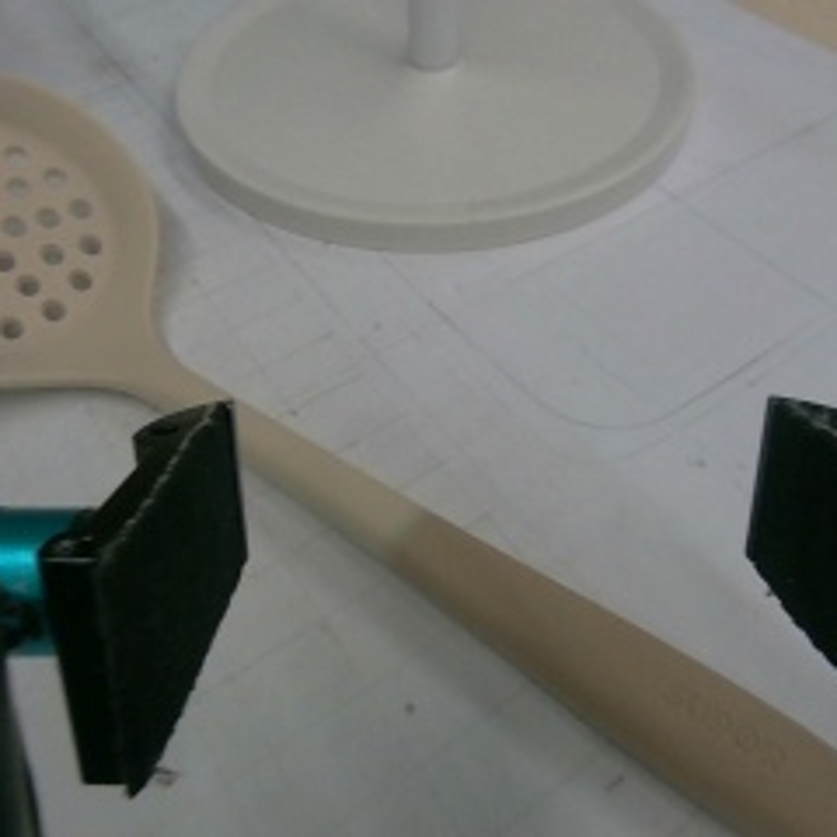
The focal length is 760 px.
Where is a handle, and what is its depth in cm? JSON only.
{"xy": [702, 734], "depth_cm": 14.3}
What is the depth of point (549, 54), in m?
0.308
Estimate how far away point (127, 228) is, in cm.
24.5
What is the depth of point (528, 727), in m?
0.159
